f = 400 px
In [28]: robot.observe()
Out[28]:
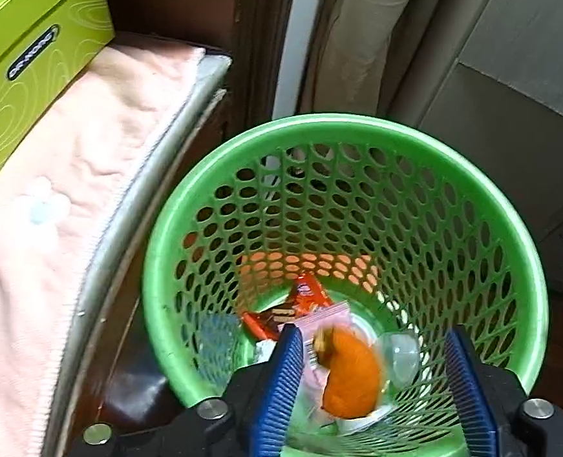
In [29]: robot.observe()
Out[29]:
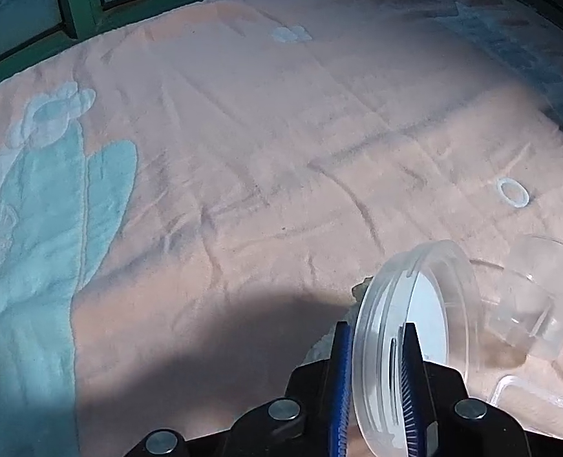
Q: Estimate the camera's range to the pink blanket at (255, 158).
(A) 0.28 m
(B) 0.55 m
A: (A) 0.28 m
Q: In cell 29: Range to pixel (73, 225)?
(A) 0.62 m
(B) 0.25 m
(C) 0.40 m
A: (B) 0.25 m
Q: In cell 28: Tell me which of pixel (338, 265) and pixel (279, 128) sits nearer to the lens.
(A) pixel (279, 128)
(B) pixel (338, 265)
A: (A) pixel (279, 128)
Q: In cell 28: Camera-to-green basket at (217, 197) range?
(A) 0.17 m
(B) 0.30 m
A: (B) 0.30 m
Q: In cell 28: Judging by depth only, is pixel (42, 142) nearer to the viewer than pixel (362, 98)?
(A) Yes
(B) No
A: (A) Yes
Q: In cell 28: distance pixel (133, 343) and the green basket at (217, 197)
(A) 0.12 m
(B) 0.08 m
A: (A) 0.12 m
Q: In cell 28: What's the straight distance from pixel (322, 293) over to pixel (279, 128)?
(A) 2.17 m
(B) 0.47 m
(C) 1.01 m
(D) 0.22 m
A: (D) 0.22 m
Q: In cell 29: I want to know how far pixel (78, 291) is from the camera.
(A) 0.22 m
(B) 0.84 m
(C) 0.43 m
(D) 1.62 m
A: (A) 0.22 m
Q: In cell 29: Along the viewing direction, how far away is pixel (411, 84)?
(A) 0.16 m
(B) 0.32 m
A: (B) 0.32 m
